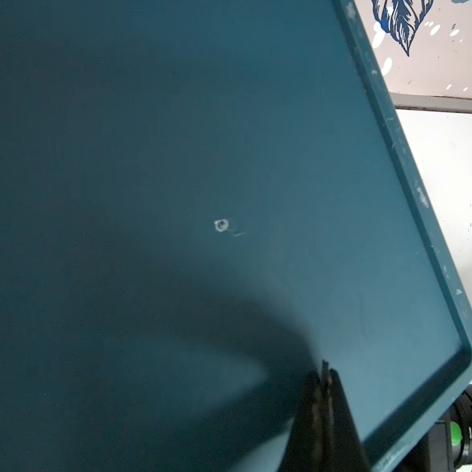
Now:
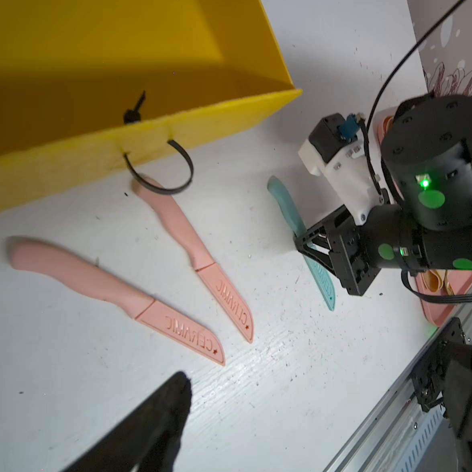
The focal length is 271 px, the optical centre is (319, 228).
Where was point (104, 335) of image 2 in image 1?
out of view
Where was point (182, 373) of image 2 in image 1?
moved
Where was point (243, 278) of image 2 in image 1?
out of view
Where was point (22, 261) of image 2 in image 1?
out of view
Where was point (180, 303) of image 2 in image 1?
out of view
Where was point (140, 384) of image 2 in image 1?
out of view
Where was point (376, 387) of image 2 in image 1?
out of view
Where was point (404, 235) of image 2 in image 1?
out of view
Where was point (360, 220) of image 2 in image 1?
out of view
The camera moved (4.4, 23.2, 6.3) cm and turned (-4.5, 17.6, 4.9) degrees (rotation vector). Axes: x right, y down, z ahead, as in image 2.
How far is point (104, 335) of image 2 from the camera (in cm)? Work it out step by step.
Match in image 1: out of view, so can't triangulate
Estimated depth: about 20.3 cm
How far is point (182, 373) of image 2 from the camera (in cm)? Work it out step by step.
Match in image 1: it moved, so can't triangulate
Estimated depth: about 9.1 cm
